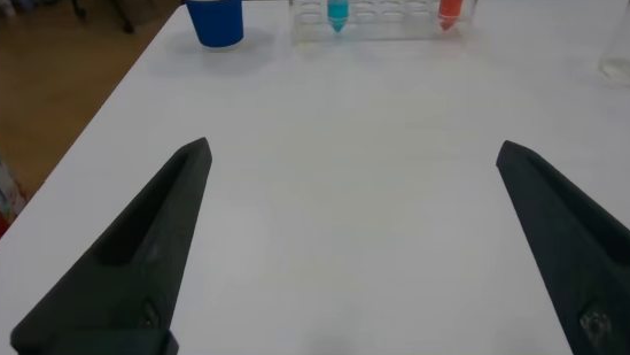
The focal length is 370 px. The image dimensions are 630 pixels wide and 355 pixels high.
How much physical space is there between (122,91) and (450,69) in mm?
382

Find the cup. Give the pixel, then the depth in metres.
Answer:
(214, 2), 0.431 metres

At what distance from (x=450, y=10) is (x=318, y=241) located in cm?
36.6

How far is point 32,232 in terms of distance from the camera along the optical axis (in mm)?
285

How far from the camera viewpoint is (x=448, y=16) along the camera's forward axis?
1.532 feet

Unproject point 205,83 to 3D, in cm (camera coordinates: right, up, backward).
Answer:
(-12.6, 10.9, -42.9)

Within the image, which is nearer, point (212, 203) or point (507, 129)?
point (212, 203)

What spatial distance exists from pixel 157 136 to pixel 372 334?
0.881 feet

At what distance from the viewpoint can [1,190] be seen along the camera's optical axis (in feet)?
3.664

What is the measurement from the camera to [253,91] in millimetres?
412

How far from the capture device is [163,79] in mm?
436

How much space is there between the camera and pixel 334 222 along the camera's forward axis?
281 mm

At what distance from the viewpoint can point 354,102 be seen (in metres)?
0.391

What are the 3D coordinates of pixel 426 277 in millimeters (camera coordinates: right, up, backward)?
(74, -66, -247)

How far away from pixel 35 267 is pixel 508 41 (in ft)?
1.842

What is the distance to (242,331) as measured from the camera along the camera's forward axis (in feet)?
0.746

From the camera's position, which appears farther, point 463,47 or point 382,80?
point 463,47
